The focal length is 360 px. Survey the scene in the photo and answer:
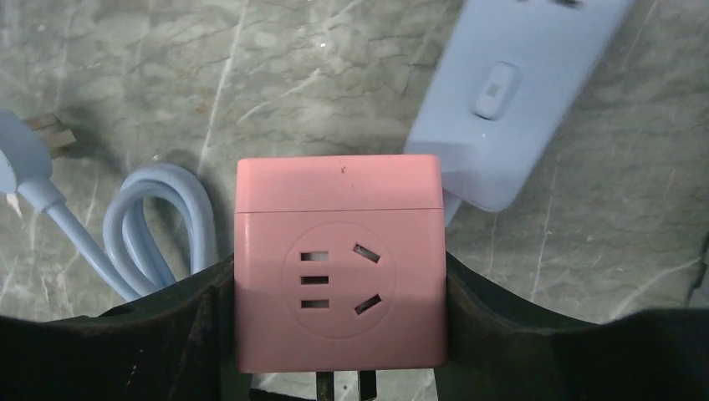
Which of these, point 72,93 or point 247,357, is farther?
point 72,93

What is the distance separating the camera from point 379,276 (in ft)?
0.32

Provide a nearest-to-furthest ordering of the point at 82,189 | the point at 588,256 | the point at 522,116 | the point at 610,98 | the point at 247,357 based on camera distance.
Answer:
the point at 247,357 → the point at 522,116 → the point at 610,98 → the point at 588,256 → the point at 82,189

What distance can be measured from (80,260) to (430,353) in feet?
0.72

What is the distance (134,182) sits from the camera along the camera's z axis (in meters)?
0.17

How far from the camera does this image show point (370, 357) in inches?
3.79

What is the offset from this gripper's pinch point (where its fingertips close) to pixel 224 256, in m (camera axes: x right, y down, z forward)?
(-0.069, 0.012, 0.048)

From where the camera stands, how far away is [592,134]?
5.90 inches

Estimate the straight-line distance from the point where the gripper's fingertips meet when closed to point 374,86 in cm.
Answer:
6.8

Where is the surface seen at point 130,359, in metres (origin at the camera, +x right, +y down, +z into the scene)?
(-0.036, 0.025, 0.056)

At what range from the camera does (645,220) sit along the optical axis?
159mm

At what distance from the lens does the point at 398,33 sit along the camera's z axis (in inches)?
5.80

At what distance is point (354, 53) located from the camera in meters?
0.15

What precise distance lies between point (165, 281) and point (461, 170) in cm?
15.8

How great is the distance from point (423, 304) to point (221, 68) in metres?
0.14

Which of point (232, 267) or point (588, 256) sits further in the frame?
point (588, 256)

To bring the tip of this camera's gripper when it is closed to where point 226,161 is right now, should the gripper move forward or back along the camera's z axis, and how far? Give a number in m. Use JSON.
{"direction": "forward", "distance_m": 0.029}

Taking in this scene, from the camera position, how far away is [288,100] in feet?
0.54

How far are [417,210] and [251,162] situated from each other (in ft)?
0.15

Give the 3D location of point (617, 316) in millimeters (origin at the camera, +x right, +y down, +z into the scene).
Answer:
(126, 58, 176)

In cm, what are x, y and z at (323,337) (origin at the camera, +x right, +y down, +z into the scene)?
(-1.0, 3.7, 9.6)

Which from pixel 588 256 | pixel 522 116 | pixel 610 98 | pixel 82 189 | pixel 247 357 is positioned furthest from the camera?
pixel 82 189

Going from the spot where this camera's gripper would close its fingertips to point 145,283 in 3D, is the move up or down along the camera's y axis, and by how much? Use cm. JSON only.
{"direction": "down", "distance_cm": 2.4}

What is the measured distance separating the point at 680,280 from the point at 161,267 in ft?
0.82

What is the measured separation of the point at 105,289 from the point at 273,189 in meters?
0.19

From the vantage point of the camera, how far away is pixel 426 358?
97mm

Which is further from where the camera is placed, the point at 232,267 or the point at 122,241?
the point at 122,241
